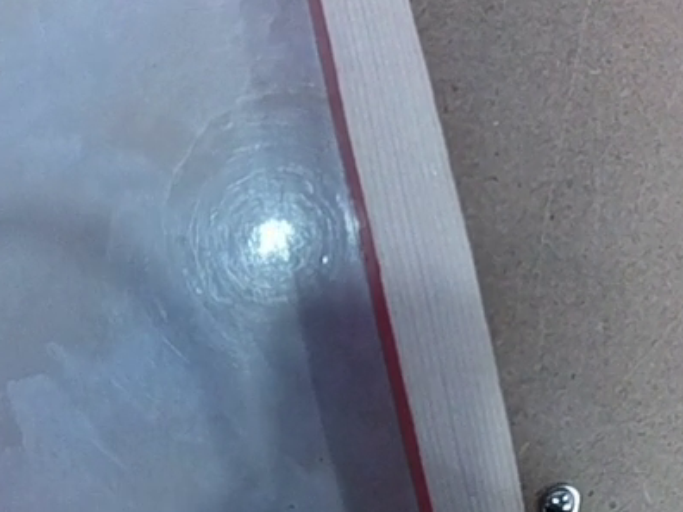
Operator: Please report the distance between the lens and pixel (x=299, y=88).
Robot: Close to 11.6 cm.
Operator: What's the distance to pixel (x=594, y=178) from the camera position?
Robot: I'd say 11.3 cm.
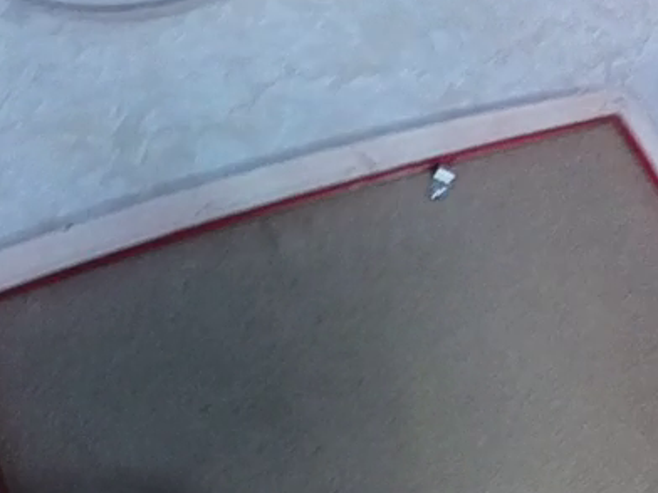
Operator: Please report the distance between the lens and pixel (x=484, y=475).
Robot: Close to 19.0 cm.
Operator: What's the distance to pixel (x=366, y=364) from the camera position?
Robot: I'd say 20.1 cm.
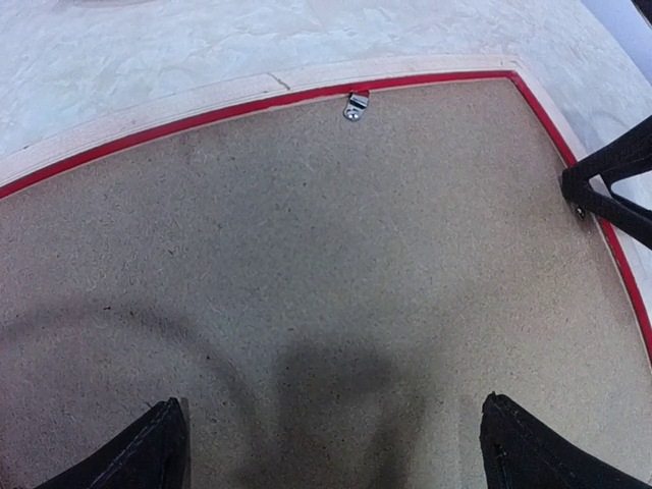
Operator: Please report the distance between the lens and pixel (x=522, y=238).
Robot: Close to 14.5 cm.
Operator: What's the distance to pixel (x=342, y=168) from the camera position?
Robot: I'd say 13.8 cm.
